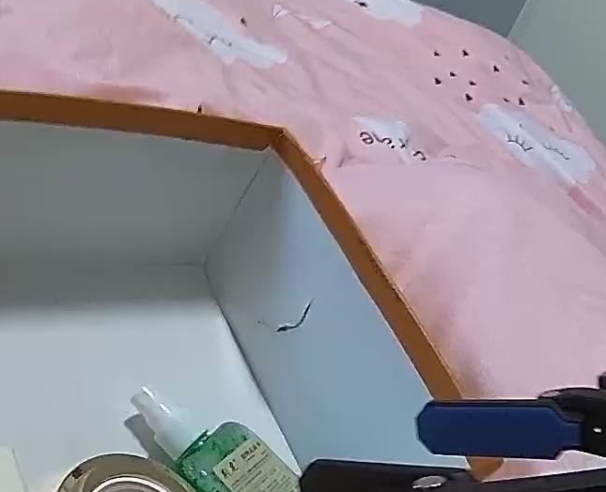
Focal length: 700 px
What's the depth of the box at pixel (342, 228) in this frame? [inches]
It's roughly 13.8 in from the lens.
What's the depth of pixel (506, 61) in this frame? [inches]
It's roughly 47.1 in from the lens.
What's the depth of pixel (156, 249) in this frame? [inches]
It's roughly 15.9 in from the lens.
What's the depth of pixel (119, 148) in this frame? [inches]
It's roughly 13.2 in from the lens.
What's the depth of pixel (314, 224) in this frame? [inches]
It's roughly 14.4 in from the lens.
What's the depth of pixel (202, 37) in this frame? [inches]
It's roughly 30.4 in from the lens.
